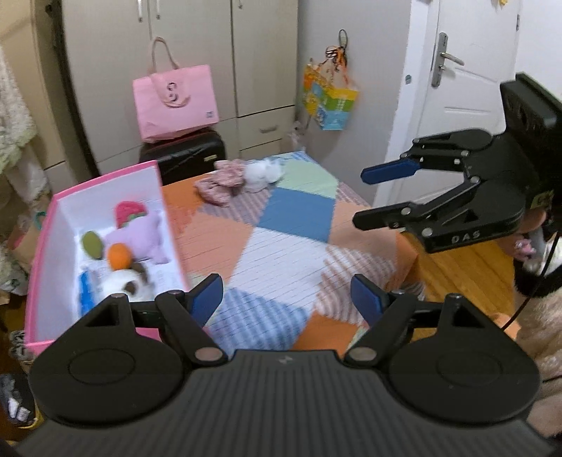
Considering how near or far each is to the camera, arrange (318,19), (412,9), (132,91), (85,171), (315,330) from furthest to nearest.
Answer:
(85,171)
(318,19)
(132,91)
(412,9)
(315,330)

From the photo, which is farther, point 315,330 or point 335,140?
point 335,140

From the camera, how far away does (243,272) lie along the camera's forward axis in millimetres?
368

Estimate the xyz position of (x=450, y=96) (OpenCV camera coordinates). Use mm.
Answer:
(679, -494, 828)

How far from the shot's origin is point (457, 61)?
0.677m

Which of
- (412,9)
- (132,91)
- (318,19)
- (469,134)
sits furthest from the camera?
(318,19)

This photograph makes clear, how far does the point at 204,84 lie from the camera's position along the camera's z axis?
904 millimetres

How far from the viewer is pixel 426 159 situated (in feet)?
0.658

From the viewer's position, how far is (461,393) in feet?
0.124

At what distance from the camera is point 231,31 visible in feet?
2.971

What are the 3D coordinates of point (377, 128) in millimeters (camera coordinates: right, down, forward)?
(351, -333, 898)

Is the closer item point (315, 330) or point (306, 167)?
point (315, 330)

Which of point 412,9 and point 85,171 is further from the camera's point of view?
point 85,171

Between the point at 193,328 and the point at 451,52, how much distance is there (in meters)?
1.118

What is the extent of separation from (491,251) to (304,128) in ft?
4.438

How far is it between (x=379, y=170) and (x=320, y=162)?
116.1cm

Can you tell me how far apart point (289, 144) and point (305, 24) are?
0.661 meters

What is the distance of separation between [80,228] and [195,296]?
426mm

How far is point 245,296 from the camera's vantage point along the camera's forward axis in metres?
0.338

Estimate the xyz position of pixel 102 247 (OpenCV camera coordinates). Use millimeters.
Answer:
(-303, 50, 360)

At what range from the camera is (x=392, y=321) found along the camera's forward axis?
2.97 inches

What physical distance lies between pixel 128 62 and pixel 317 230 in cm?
96.1

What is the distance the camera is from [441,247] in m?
0.145
